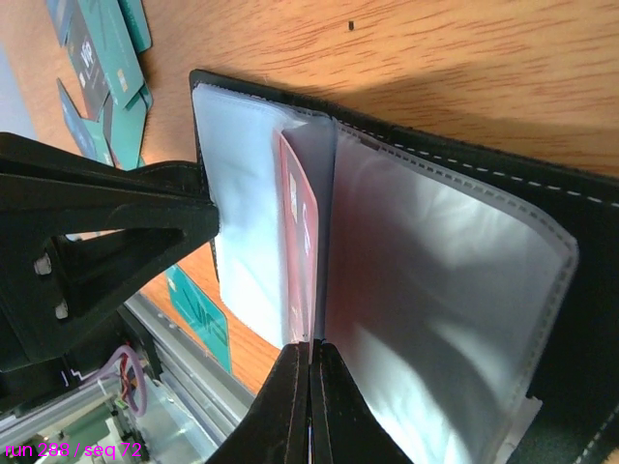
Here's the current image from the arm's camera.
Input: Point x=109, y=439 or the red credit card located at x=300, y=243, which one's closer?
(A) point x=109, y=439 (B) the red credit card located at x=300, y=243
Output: B
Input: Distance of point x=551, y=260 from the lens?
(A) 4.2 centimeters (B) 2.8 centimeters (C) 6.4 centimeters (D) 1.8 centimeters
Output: C
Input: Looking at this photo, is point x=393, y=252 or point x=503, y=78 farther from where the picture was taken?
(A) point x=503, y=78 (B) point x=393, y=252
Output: B
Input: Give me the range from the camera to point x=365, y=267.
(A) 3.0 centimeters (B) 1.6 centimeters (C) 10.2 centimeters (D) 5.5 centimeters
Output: C
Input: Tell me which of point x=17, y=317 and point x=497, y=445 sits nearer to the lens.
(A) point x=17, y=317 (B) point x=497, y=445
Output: B
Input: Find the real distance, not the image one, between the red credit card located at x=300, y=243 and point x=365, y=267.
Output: 2.1 centimeters
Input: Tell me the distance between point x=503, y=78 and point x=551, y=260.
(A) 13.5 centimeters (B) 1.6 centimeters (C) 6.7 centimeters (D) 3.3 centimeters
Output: D
